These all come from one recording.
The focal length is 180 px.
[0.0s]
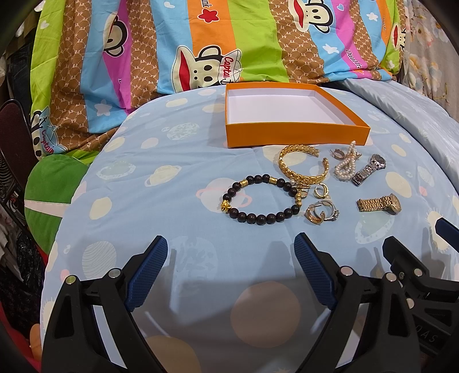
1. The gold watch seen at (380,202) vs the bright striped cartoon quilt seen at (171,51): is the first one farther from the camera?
no
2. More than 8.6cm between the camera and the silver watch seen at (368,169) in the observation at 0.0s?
yes
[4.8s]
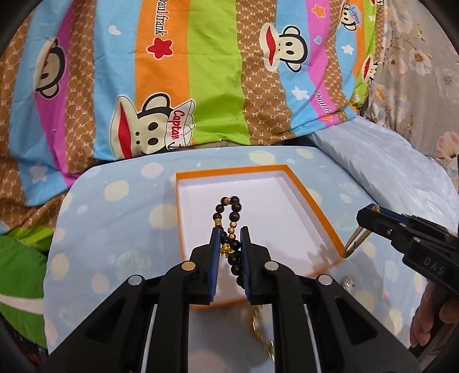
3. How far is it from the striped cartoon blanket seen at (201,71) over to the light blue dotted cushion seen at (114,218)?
Somewhere around 38.4cm.
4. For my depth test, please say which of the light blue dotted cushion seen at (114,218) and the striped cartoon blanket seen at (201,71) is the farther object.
Looks like the striped cartoon blanket.
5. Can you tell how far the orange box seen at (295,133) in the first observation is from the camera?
Approximately 20.0cm.
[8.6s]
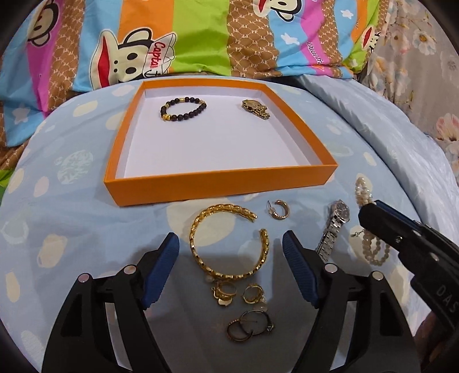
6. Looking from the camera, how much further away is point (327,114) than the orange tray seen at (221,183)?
Approximately 19.4cm.
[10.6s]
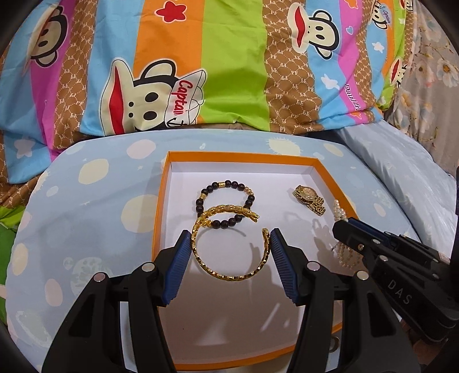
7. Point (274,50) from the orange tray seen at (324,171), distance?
Around 32.9cm, point to point.
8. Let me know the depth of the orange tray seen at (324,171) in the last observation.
The orange tray seen at (324,171) in the last observation sits about 22.2cm away.
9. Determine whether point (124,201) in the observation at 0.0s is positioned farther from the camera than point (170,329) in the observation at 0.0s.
yes
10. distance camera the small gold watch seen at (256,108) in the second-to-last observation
Around 24.4cm.
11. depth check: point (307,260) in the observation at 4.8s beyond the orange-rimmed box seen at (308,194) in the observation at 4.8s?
no
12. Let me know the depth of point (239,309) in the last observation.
Roughly 11.6cm from the viewpoint.
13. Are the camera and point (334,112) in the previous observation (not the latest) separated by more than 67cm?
no
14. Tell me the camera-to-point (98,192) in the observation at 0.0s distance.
Depth: 18.8cm.
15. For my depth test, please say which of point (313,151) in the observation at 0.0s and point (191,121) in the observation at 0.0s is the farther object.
point (191,121) in the observation at 0.0s
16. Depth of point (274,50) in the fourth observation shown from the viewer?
Approximately 32.5cm.
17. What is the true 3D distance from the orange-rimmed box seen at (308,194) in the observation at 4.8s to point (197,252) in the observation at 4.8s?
It's about 24.0cm.
